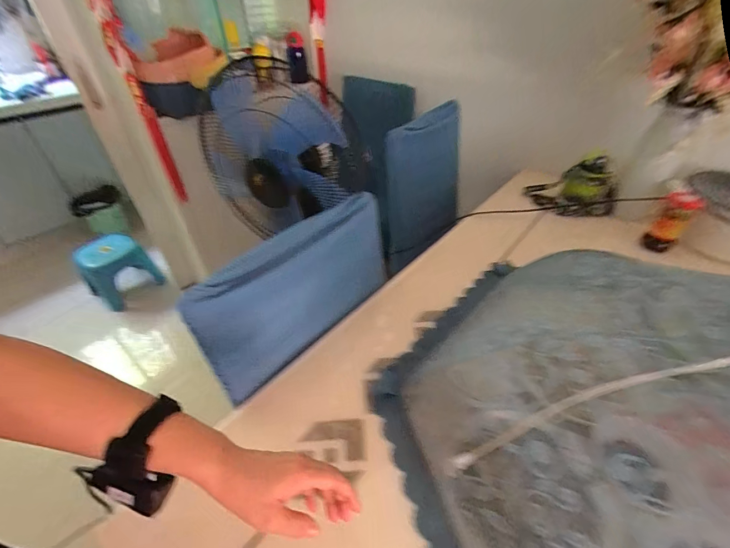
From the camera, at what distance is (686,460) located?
0.283 m

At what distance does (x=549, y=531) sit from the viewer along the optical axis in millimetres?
323

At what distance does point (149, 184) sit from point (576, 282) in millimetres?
1576

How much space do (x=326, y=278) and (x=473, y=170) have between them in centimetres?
77.7

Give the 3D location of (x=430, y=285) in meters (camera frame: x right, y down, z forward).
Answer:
(0.144, 0.025, 0.724)

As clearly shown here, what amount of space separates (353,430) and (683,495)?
1.178ft

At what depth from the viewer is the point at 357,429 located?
1.623ft

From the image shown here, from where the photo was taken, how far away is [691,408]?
0.305m

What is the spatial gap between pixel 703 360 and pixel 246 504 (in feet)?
1.514

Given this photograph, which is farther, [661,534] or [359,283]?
[359,283]

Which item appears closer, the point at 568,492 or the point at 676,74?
the point at 568,492

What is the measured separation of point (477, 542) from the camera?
36.2 centimetres

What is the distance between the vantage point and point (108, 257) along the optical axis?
1597 mm

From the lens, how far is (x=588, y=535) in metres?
0.301

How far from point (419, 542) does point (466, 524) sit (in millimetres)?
67

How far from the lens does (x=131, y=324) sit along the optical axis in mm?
1752

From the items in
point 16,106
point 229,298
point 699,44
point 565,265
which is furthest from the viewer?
point 16,106

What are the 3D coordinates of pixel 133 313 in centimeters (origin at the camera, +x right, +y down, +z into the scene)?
(-122.4, 20.7, 175.2)

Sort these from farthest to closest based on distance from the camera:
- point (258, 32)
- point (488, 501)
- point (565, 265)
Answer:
point (258, 32)
point (565, 265)
point (488, 501)

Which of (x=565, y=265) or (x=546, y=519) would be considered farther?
(x=565, y=265)

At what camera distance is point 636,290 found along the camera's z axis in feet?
1.366

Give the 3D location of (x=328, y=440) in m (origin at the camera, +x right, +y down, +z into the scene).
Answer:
(-0.054, 0.242, 0.482)

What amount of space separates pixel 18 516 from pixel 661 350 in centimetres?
119.2
